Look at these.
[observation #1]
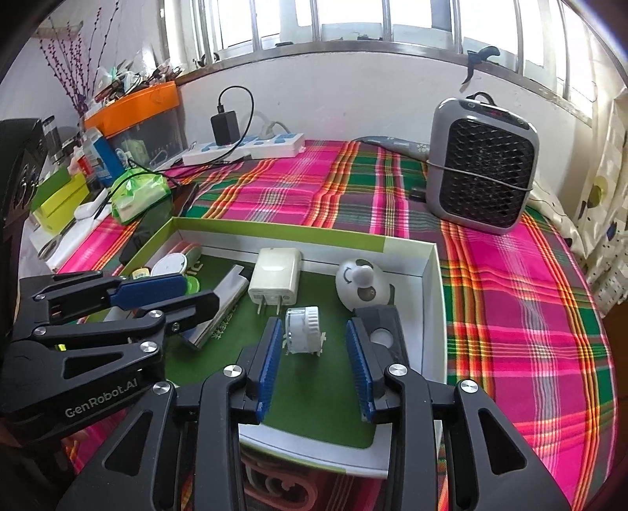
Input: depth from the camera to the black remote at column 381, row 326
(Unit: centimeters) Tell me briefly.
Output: Maybe 12.7 cm.
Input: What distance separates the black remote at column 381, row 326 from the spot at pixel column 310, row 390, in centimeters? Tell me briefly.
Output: I get 5.4 cm.
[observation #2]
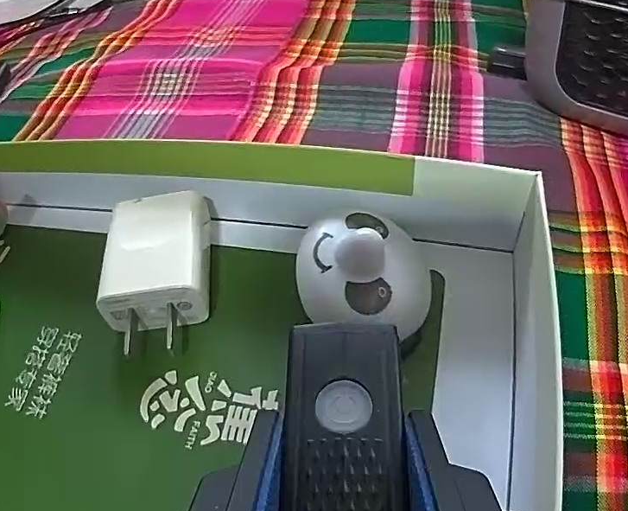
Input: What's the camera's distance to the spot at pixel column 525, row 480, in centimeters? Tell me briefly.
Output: Maybe 10.7 cm.
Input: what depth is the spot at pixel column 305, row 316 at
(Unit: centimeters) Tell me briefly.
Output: 15.7 cm or so.
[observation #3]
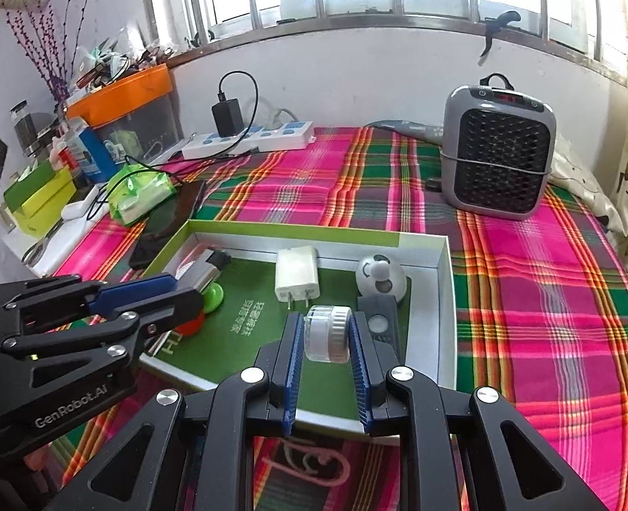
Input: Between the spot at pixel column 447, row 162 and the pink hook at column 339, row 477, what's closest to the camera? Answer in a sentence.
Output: The pink hook at column 339, row 477 is closer to the camera.
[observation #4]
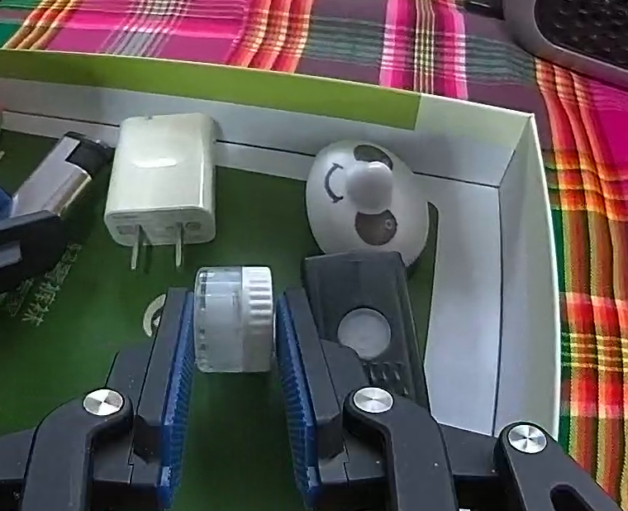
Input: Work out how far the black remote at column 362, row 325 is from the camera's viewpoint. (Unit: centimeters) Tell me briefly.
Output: 12.0 cm, roughly.
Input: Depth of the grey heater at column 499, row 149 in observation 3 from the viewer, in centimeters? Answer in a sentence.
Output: The grey heater at column 499, row 149 in observation 3 sits about 20.1 cm away.
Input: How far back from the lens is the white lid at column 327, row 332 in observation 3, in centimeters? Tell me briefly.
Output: It's about 11.3 cm away.
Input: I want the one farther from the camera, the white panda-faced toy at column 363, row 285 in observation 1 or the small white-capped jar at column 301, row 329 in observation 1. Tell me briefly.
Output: The white panda-faced toy is more distant.
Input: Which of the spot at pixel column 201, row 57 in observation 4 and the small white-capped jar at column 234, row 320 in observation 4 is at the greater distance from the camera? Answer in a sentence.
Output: The spot at pixel column 201, row 57 in observation 4 is more distant.
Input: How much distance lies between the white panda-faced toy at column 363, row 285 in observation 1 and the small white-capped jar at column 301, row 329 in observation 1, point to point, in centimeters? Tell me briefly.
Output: That's roughly 4.9 cm.
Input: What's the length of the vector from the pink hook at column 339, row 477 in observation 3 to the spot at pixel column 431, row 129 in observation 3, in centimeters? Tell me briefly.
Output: About 44.7 cm apart.
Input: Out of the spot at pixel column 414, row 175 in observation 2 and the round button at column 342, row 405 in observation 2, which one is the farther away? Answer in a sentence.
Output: I'd go with the spot at pixel column 414, row 175 in observation 2.
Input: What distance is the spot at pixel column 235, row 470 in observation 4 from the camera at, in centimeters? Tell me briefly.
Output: About 12.0 cm from the camera.
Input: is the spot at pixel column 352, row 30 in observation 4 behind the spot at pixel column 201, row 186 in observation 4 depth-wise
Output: yep
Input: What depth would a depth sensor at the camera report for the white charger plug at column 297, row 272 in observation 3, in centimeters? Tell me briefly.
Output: It's 20.9 cm away.
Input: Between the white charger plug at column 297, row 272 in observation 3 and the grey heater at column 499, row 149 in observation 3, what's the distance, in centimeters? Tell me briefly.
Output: Roughly 21.0 cm in a straight line.
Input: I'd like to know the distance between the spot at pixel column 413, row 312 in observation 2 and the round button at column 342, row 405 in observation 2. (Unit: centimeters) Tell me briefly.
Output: 4.0 cm
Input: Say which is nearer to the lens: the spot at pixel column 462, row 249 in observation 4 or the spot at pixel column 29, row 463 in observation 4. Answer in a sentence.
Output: The spot at pixel column 29, row 463 in observation 4 is closest.
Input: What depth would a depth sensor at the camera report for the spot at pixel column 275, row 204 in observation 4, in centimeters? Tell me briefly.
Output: Depth: 16.4 cm.
